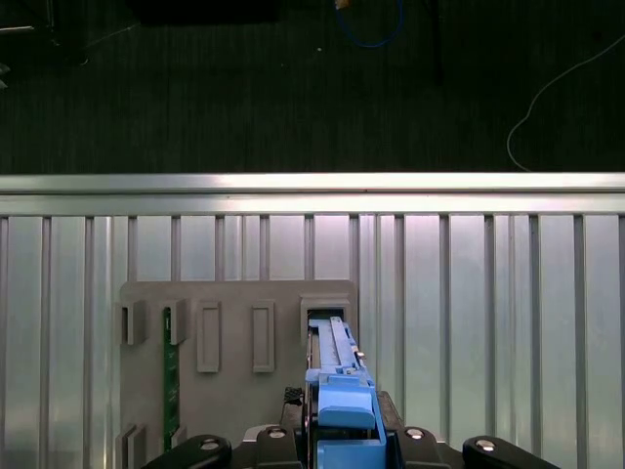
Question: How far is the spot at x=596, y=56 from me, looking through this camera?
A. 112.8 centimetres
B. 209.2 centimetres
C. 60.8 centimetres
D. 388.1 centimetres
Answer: A

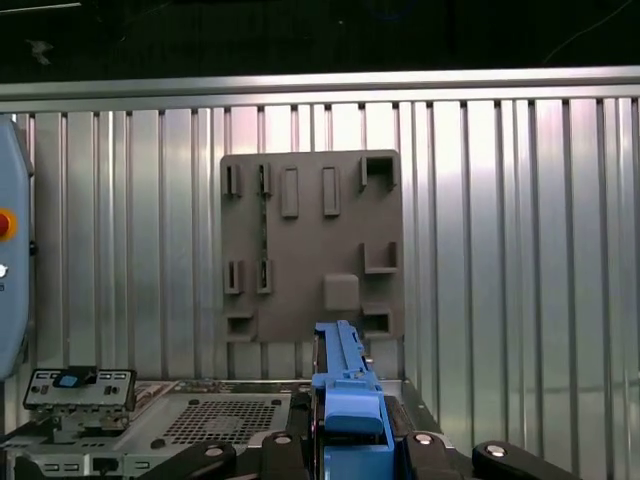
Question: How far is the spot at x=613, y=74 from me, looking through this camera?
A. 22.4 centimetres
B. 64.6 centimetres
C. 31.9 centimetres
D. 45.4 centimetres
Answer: D

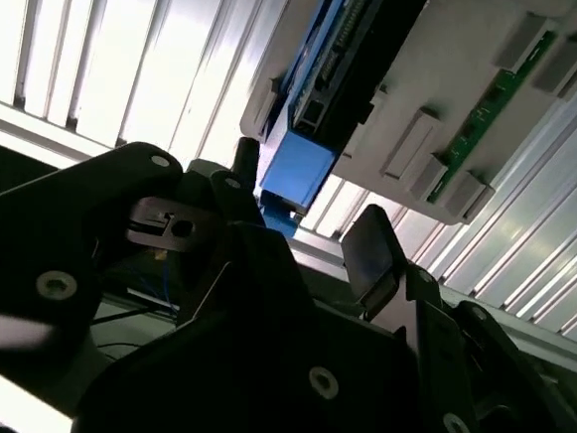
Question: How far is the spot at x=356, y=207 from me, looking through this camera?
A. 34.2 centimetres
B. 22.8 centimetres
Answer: A

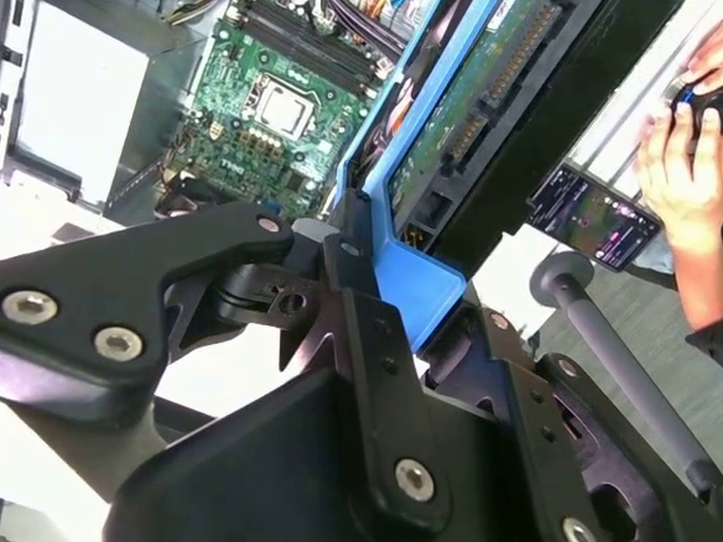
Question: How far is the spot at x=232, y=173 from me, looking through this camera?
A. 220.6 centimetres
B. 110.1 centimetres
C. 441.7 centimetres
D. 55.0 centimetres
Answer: D

